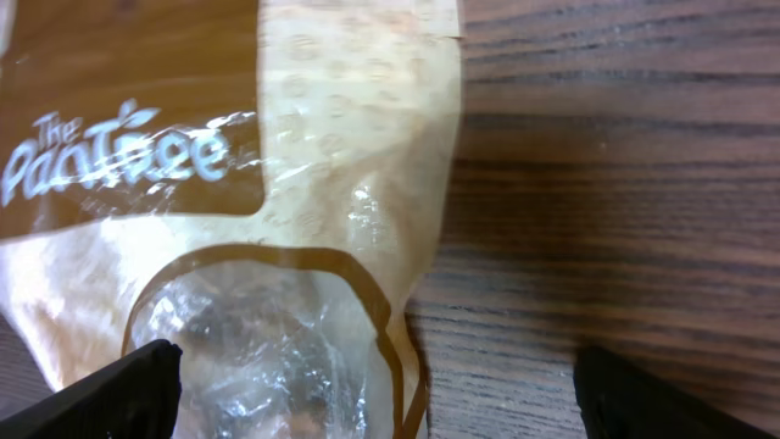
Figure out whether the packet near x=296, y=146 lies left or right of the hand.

Confirmed: left.

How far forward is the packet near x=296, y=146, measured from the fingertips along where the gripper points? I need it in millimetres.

The packet near x=296, y=146: 22 millimetres.

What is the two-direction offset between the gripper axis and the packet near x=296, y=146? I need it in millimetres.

The gripper should go 22 millimetres to the left and 47 millimetres up.

